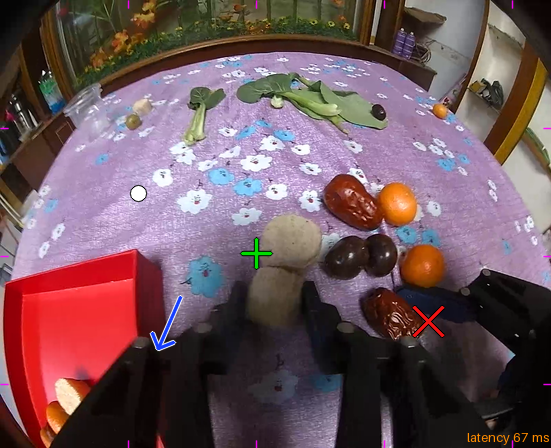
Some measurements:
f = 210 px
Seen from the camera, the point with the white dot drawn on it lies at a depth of 16.5 cm.
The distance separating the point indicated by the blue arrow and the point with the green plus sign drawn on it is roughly 8.9 cm.
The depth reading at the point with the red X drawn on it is 11.3 cm.
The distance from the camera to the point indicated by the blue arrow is 6.2 cm.
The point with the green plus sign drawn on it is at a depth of 14.0 cm.
